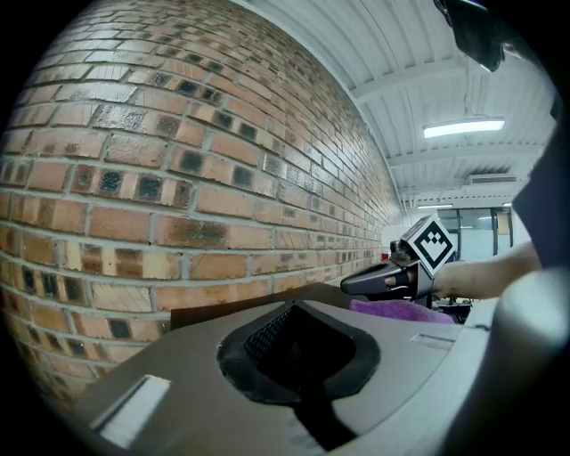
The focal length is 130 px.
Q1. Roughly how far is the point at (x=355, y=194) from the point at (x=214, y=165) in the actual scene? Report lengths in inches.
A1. 27.5 inches.

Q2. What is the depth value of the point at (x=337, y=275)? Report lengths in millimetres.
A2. 535 millimetres.

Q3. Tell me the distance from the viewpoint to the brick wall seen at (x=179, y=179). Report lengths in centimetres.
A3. 18.7 centimetres.

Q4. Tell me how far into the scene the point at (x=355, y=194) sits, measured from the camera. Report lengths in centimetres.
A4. 69.3 centimetres.

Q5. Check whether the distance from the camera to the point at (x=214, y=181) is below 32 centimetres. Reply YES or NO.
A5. YES.

